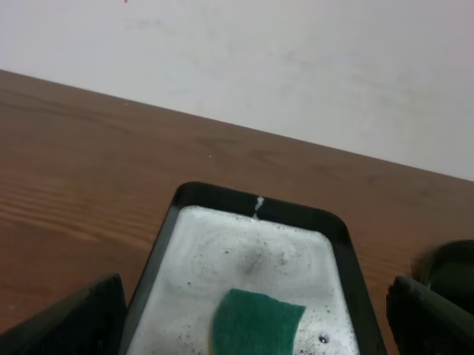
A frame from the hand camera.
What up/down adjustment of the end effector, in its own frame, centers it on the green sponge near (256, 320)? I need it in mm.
Move 124 millimetres down.

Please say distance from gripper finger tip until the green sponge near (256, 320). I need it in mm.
That's about 155 millimetres.

